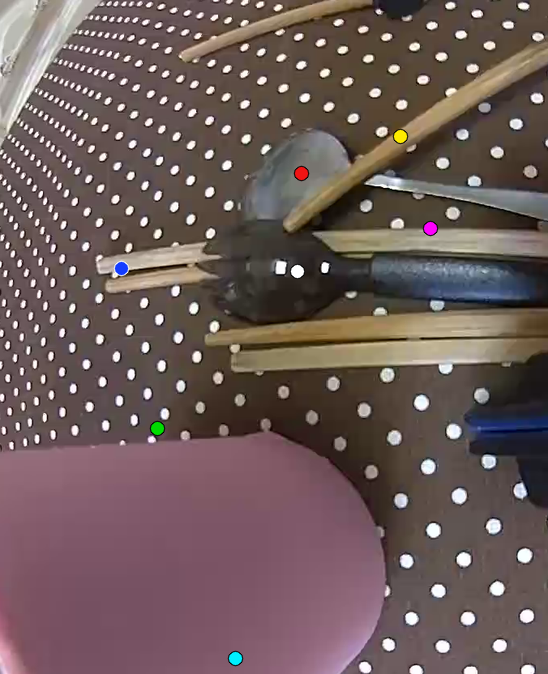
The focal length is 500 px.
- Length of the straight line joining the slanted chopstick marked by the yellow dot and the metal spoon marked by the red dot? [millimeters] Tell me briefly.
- Roughly 34 millimetres.
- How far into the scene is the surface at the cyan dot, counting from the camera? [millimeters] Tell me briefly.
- About 69 millimetres.
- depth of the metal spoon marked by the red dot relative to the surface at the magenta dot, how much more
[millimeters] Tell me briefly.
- Estimated 20 millimetres.
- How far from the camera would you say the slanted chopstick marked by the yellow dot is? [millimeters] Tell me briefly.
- That's 134 millimetres.
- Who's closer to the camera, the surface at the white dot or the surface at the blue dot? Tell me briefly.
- Going with the surface at the white dot.
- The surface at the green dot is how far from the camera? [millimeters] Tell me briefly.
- The camera is 174 millimetres from the surface at the green dot.
